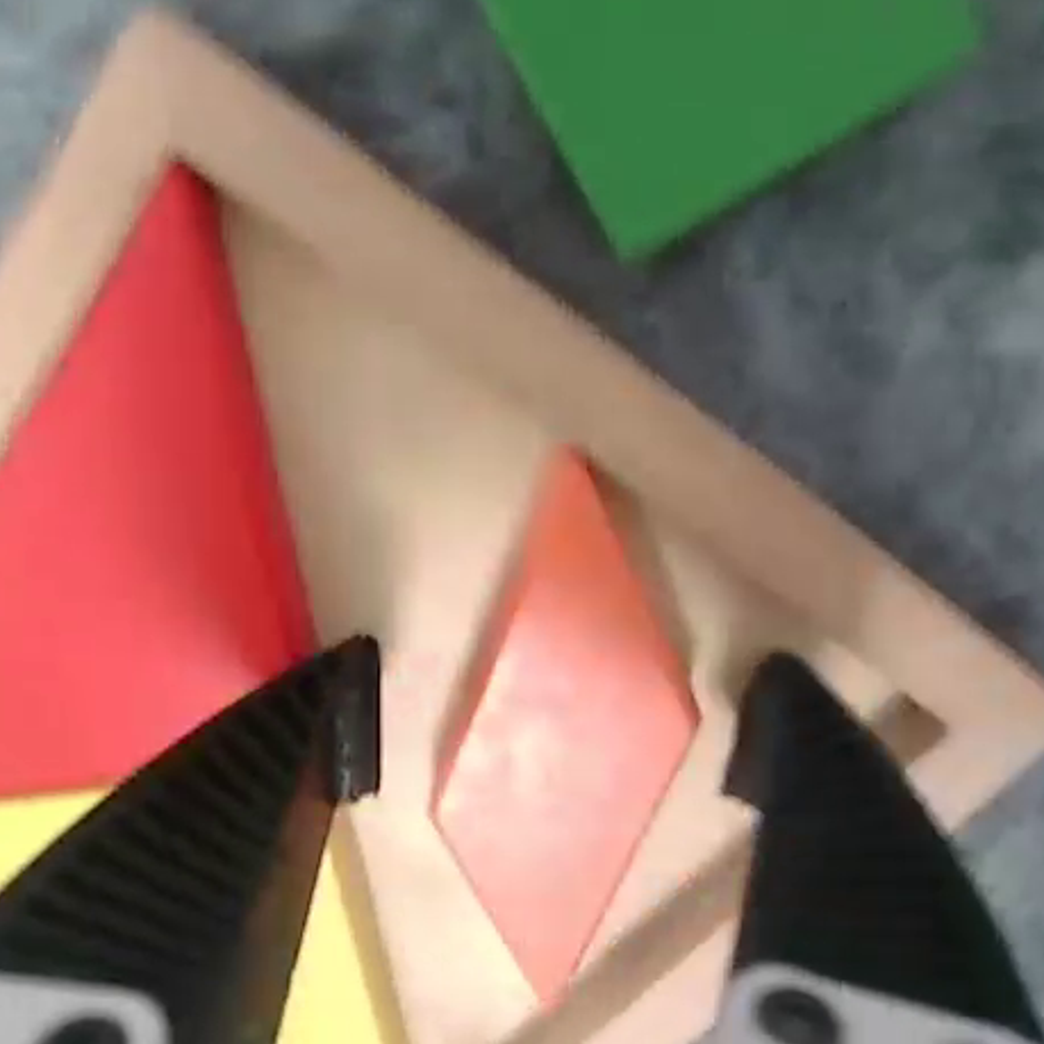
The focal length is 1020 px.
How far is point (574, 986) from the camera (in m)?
0.146
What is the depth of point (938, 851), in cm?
9.0
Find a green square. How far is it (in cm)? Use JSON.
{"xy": [717, 64], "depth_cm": 9.3}
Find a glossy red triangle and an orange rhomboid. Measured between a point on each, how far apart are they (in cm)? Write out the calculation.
Glossy red triangle: at (83, 556), depth ~ 12.2 cm
Orange rhomboid: at (572, 747), depth ~ 12.3 cm
Difference in the image plane ~ 6.3 cm
Depth difference = 12.3 - 12.2 = 0.1 cm
Total distance = sqrt(difference in the image plane**2 + depth difference**2) = sqrt(6.3**2 + 0.1**2) = 6.3 cm
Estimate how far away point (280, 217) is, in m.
0.105
